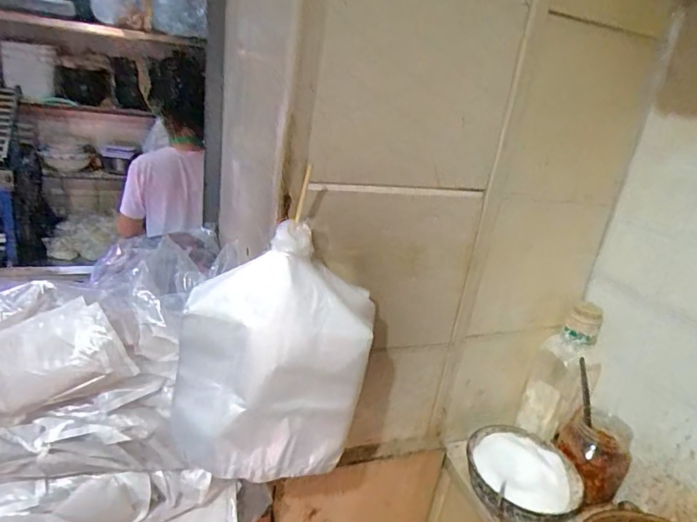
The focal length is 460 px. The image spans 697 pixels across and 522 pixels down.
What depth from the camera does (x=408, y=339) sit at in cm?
60.5

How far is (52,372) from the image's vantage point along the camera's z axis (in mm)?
465

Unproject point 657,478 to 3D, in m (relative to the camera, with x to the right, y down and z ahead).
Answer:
(0.397, 0.280, 0.592)

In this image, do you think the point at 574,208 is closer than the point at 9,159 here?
Yes

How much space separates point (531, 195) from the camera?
58.6cm

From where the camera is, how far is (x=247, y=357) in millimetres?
458

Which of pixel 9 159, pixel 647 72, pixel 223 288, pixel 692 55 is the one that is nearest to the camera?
pixel 223 288

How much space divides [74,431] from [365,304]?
33.5 centimetres

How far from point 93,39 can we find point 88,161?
2.017 feet

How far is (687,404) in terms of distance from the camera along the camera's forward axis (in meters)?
0.560

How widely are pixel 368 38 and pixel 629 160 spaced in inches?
16.22

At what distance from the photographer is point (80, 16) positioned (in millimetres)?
2196

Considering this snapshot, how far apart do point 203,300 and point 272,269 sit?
0.259ft

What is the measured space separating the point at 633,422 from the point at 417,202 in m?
0.423

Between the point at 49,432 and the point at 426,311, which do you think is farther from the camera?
the point at 426,311

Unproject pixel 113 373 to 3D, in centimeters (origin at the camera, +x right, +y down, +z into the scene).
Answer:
(-24.6, 11.7, 48.1)

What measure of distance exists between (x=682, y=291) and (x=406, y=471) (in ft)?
1.401

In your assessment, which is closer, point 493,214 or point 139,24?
point 493,214

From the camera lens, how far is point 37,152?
7.238 ft

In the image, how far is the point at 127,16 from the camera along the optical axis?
7.185 feet

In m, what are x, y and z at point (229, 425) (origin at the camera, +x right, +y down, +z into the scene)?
(-0.117, 0.162, 0.455)

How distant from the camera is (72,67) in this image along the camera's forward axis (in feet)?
7.411

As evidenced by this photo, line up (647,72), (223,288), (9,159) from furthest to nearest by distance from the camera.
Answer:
1. (9,159)
2. (647,72)
3. (223,288)
